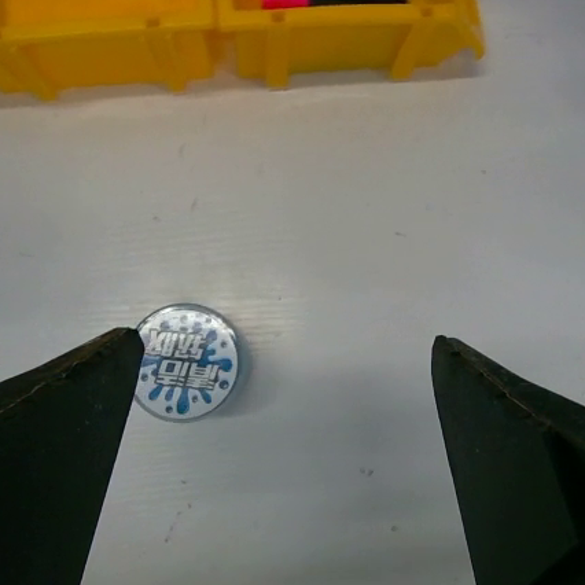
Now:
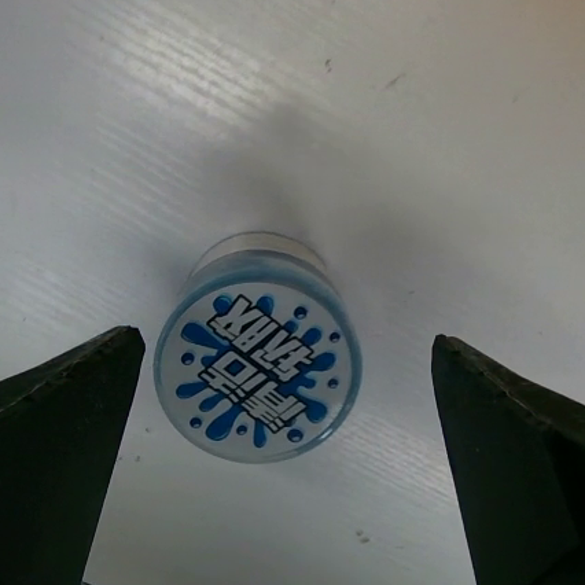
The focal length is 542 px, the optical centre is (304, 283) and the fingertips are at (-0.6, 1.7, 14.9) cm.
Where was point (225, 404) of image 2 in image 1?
[178, 390]
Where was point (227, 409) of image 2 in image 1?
[180, 392]
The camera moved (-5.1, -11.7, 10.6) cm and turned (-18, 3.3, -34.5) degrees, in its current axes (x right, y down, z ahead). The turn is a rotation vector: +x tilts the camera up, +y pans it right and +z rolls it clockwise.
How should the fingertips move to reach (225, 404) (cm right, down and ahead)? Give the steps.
In image 1: (178, 390)
Lens distortion: small
With the camera's turn undone = (178, 390) rotated by (18, -3.3, 34.5) degrees = (156, 126)
Parallax in y = 126 - 404 = -278 px
Pixels from centre = 126 - 283 = -157 px
Depth = (focal length × move down - pixels from centre × move ahead) / parallax = (542 × (-11.7) - (-157) × 10.6) / (-278) = (-6341.4 - (-1664.2)) / (-278) = -4677.2 / (-278) = 16.8 cm
Right of the camera = (x - centre x) × depth / focal length = (225 - 304) × 16.8 / 542 = -2.4 cm
Down from the camera = (y - centre y) × depth / focal length = (404 - 283) × 16.8 / 542 = 3.8 cm
From the fingertips = (right, down, depth) - fingertips = (-2.4, 3.8, 16.8) - (-0.6, 1.7, 14.9) = (-1.8, 2.1, 1.9) cm
Between the fingers? no
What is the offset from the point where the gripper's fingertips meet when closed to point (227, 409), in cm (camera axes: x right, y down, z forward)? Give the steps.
In image 1: (180, 392)
Lens distortion: small
With the camera's turn undone = (180, 392) rotated by (18, -3.3, 34.5) degrees = (157, 129)
Parallax in y = 129 - 409 = -280 px
Pixels from centre = 129 - 283 = -154 px
Depth = (focal length × move down - pixels from centre × move ahead) / parallax = (542 × (-11.7) - (-154) × 10.6) / (-280) = (-6341.4 - (-1632.4)) / (-280) = -4709 / (-280) = 16.8 cm
Right of the camera = (x - centre x) × depth / focal length = (227 - 304) × 16.8 / 542 = -2.4 cm
Down from the camera = (y - centre y) × depth / focal length = (409 - 283) × 16.8 / 542 = 3.9 cm
From the fingertips = (right, down, depth) - fingertips = (-2.4, 3.9, 16.8) - (-0.6, 1.7, 14.9) = (-1.8, 2.2, 1.9) cm
Between the fingers? no
